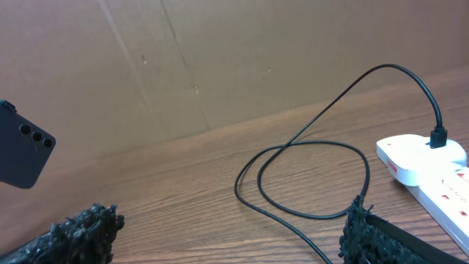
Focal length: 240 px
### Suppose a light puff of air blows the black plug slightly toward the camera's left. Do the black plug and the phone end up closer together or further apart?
closer together

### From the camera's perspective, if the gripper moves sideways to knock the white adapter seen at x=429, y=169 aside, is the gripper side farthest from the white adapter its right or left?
left

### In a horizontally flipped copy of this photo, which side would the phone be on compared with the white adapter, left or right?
right

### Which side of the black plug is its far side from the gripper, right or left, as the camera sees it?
right

